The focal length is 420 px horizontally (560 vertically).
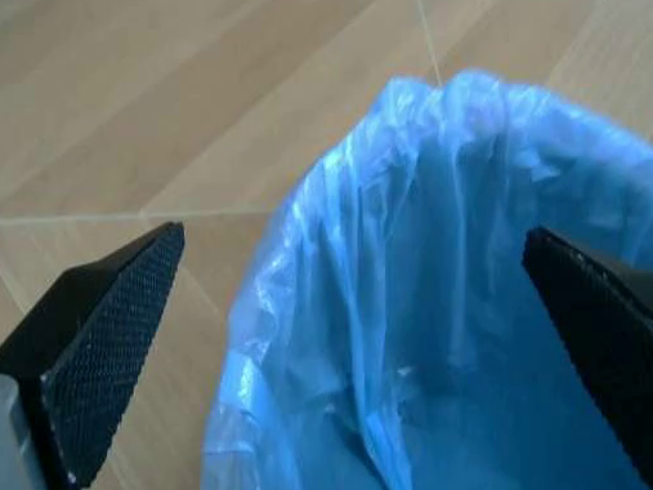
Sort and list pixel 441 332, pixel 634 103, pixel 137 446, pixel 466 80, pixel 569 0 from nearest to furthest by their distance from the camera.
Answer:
pixel 466 80, pixel 441 332, pixel 137 446, pixel 634 103, pixel 569 0

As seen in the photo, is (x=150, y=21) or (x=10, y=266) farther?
(x=150, y=21)

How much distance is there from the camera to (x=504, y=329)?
0.970 feet

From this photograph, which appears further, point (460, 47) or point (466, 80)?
point (460, 47)

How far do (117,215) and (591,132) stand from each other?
0.483 m

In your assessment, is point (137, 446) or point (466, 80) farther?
point (137, 446)

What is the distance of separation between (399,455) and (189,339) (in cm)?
22.8

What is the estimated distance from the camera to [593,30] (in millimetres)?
675

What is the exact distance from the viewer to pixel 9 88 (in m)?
0.593

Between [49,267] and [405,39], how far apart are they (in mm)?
544

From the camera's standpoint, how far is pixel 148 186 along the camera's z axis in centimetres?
52.1

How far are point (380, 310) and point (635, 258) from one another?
0.143 meters

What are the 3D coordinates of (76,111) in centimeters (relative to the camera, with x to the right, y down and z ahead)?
(-35.1, -14.0, 57.5)

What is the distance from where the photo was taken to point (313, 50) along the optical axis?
0.638 meters

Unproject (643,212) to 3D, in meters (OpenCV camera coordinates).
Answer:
(0.159, -0.012, 0.211)

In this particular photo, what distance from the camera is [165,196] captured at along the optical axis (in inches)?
20.27

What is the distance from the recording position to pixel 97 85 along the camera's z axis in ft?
1.962

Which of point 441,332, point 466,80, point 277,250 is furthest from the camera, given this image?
point 441,332

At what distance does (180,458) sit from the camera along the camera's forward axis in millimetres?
387

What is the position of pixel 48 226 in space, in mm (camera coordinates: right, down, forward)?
(-334, -17, 493)

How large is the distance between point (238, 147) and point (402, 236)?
345mm

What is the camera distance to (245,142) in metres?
0.555

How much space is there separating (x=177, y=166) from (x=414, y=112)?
15.67 inches
